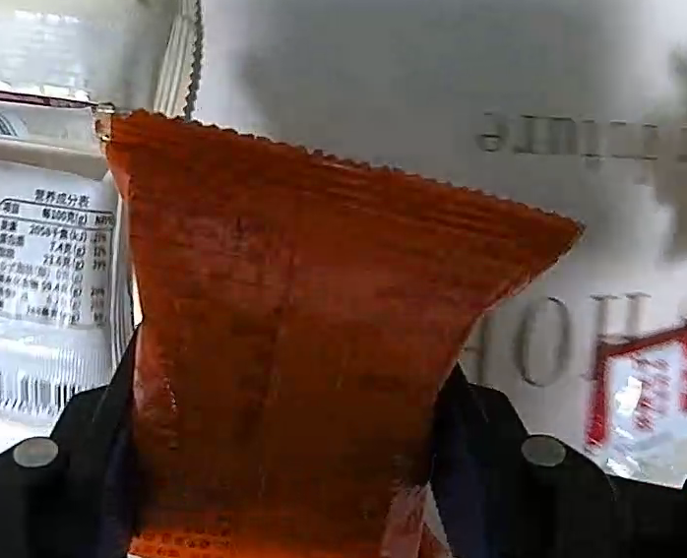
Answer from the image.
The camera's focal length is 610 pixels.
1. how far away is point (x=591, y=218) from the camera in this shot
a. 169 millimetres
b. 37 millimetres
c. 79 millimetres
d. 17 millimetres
a
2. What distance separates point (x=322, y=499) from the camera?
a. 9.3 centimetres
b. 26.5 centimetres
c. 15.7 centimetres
a
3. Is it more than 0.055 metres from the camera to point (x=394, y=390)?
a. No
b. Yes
b
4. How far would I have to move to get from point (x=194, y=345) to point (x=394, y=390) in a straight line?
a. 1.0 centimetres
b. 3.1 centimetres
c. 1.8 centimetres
b
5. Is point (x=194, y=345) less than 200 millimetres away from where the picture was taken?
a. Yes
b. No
a
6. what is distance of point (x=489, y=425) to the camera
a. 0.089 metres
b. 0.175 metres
a
